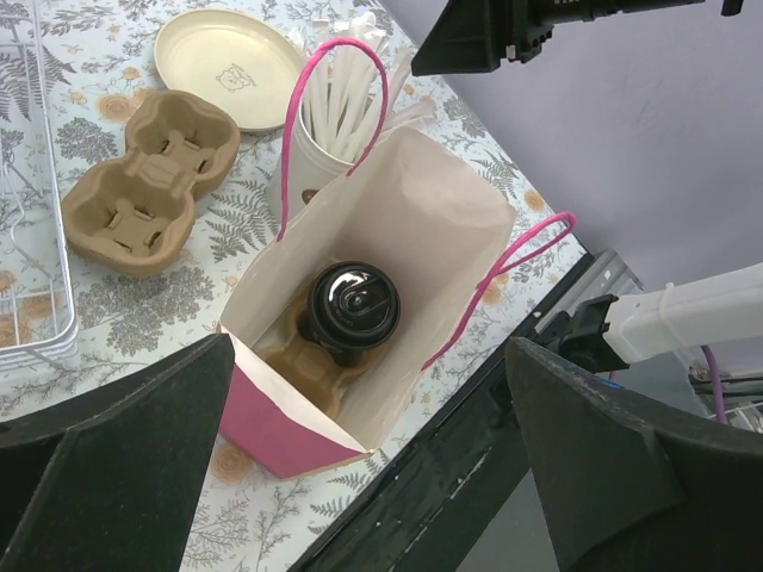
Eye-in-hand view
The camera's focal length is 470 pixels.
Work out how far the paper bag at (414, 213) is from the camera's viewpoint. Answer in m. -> 0.399 m
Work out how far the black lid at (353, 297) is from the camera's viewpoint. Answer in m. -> 0.435 m
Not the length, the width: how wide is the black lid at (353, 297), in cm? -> 8.6 cm
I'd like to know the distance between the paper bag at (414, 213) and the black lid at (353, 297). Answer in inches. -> 3.8 in
